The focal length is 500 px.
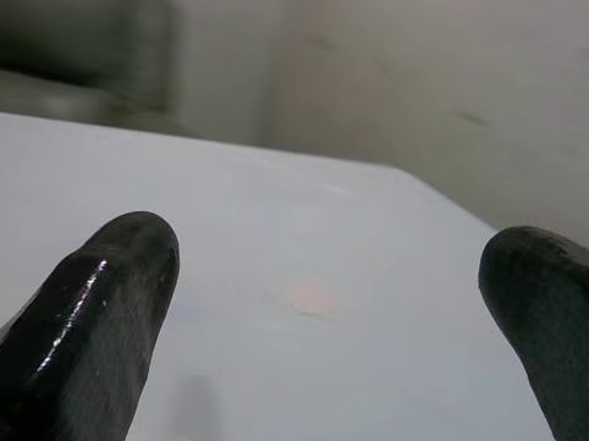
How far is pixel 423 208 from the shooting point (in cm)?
72.8

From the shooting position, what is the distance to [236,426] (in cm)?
23.1

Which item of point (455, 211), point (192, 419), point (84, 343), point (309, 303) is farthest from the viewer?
point (455, 211)

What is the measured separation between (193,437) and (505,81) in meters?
0.876

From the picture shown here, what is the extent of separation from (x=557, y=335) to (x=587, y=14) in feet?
3.062

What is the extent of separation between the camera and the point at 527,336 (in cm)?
8.6

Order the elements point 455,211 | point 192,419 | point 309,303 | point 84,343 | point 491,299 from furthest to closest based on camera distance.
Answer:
point 455,211 → point 309,303 → point 192,419 → point 491,299 → point 84,343

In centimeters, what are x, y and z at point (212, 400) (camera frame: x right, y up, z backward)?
(-3.9, -8.6, -24.1)

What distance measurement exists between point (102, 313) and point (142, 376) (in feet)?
0.077

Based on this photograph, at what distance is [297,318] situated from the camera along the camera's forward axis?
332 millimetres

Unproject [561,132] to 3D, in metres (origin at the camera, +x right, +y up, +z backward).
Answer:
(0.455, 0.150, -0.830)

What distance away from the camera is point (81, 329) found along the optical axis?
6.3 cm

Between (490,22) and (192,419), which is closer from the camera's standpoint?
(192,419)

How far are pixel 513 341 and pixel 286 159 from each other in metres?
0.649

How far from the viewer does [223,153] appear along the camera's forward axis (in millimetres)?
682

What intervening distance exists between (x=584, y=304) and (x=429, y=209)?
0.678 metres

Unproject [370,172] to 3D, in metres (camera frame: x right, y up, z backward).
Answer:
(0.124, 0.076, -0.790)

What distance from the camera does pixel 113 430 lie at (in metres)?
0.073

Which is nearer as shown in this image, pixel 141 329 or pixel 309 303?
pixel 141 329

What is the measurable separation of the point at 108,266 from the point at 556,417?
0.073 metres

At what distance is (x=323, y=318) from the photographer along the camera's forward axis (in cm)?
34.1

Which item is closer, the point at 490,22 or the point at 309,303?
the point at 309,303

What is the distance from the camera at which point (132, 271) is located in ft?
0.253
